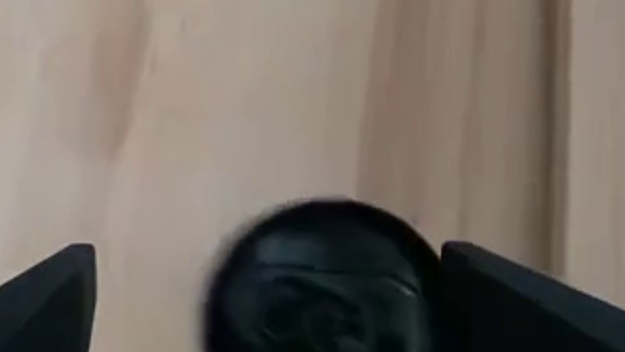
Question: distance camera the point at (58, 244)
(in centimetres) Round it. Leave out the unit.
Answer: 28

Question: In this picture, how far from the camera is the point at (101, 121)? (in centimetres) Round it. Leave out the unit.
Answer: 29

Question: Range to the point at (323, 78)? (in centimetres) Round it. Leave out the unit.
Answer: 31

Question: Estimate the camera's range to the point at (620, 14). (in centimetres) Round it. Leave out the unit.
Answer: 29

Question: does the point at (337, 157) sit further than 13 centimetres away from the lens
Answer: yes

